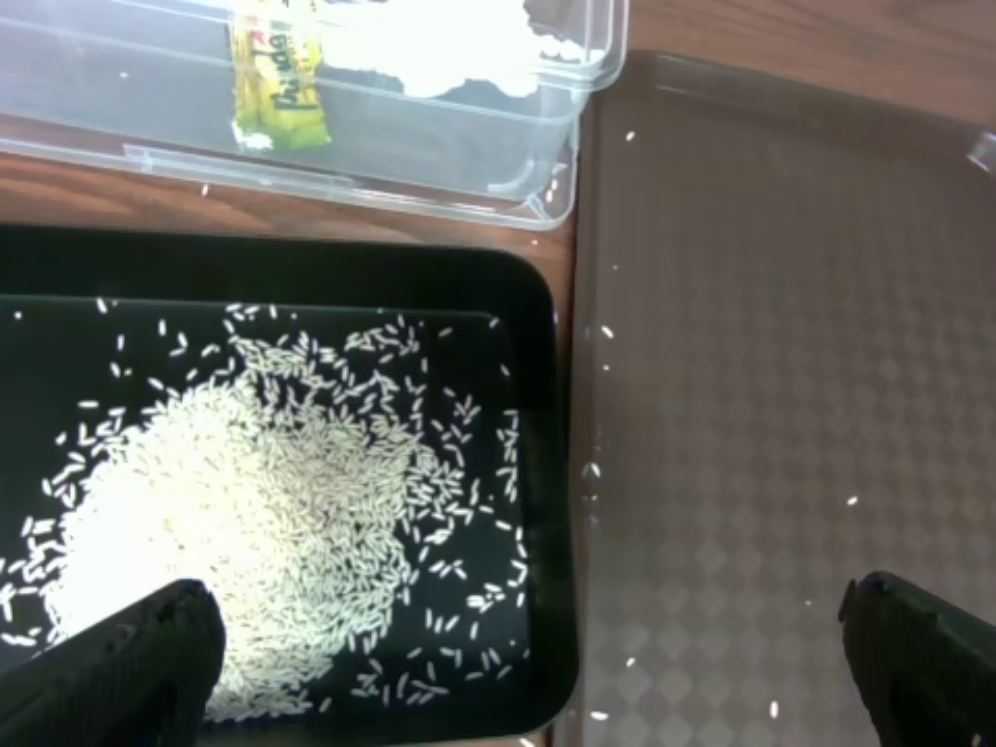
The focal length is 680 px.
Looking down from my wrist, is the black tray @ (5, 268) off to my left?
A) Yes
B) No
A

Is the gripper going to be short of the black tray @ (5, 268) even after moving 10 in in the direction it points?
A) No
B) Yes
A

